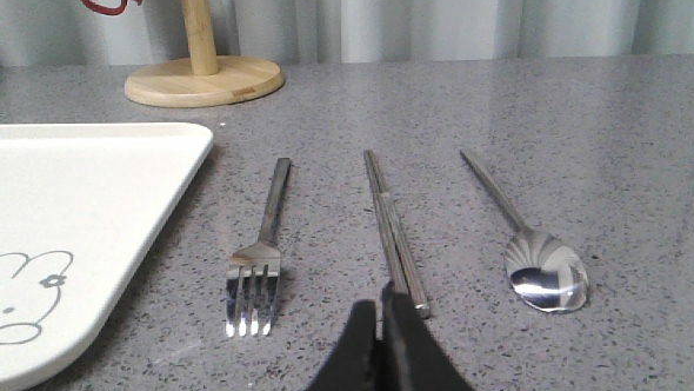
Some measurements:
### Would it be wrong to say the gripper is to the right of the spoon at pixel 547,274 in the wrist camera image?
yes

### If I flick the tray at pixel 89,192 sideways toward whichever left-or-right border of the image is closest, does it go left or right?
left

